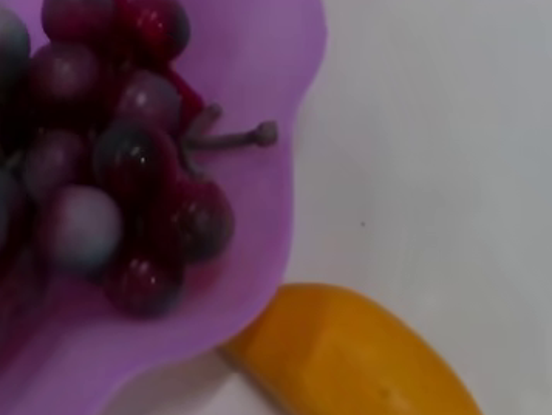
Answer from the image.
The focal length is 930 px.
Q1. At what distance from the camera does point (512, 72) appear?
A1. 292 mm.

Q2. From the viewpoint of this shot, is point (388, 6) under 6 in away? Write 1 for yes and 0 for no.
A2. 0

